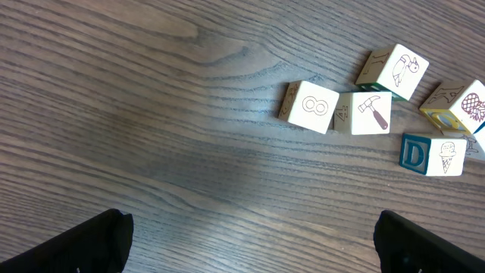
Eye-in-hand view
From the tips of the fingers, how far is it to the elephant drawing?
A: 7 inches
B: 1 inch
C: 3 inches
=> A: 7 inches
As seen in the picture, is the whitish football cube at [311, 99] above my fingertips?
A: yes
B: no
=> A: yes
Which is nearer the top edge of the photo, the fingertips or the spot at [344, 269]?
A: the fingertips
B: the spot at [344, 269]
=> A: the fingertips
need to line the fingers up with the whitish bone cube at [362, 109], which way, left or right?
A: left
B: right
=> B: right
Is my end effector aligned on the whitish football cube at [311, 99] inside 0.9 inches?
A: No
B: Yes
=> A: No
